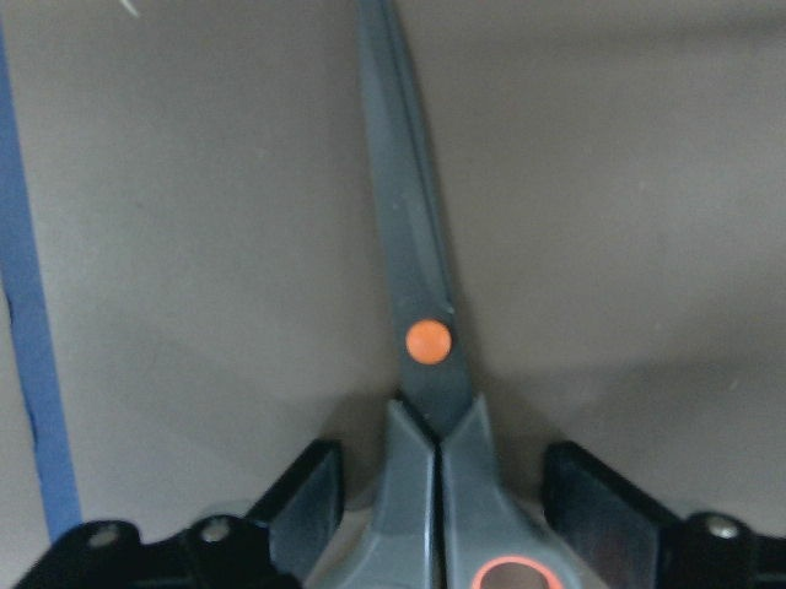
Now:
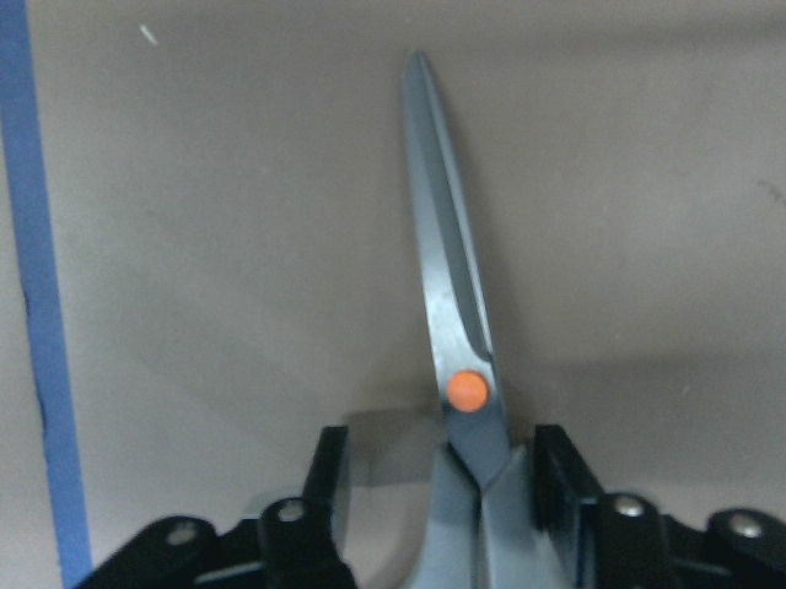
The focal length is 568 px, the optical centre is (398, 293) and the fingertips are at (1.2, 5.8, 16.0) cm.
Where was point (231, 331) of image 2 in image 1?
[229, 334]
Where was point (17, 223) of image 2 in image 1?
out of view
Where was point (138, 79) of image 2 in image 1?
[119, 55]
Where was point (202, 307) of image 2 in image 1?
[197, 307]
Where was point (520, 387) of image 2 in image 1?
[532, 397]
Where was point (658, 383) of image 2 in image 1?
[701, 390]
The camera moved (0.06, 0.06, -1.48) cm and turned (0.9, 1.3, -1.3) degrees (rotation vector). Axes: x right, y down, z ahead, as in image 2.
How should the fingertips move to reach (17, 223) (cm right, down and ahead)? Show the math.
Match in image 1: out of view, so can't triangulate
Estimated depth ≈ 15.0 cm
Right of the camera = (x - centre x) × depth / focal length = (17 - 398) × 15.0 / 568 = -10.1 cm
Down from the camera = (y - centre y) × depth / focal length = (223 - 293) × 15.0 / 568 = -1.8 cm
Offset = (right, down, depth) - fingertips = (-10.1, -1.8, 15.0) - (1.2, 5.8, 16.0) = (-11.3, -7.6, -1.0) cm
Is that point where the fingertips would close? no
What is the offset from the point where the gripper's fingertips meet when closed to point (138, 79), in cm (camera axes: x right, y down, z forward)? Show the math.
Match in image 1: (119, 55)
Lens distortion: small
With the camera's turn undone = (119, 55) rotated by (-0.9, -1.3, 1.3) degrees = (110, 56)
Parallax in x = 110 - 138 = -28 px
Pixels from centre = 110 - 398 = -288 px
Depth = (focal length × move right - pixels from centre × move ahead) / parallax = (568 × 0.06 - (-288) × (-1.48)) / (-28) = (34.08 - 426.24) / (-28) = -392.16 / (-28) = 14.0 cm
Right of the camera = (x - centre x) × depth / focal length = (138 - 398) × 14.0 / 568 = -6.4 cm
Down from the camera = (y - centre y) × depth / focal length = (79 - 293) × 14.0 / 568 = -5.3 cm
Offset = (right, down, depth) - fingertips = (-6.4, -5.3, 14.0) - (1.2, 5.8, 16.0) = (-7.6, -11.1, -2.0) cm
Is that point where the fingertips would close? no
